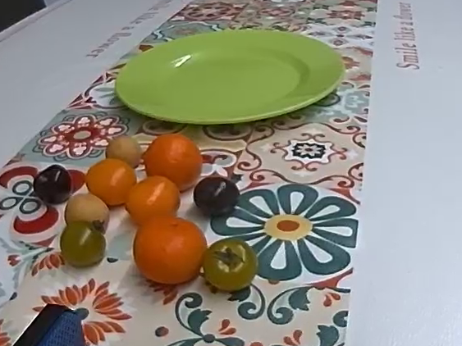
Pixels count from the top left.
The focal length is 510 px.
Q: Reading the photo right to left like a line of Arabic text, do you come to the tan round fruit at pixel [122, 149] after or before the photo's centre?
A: after
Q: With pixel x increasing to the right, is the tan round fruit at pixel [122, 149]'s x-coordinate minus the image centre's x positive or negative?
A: negative
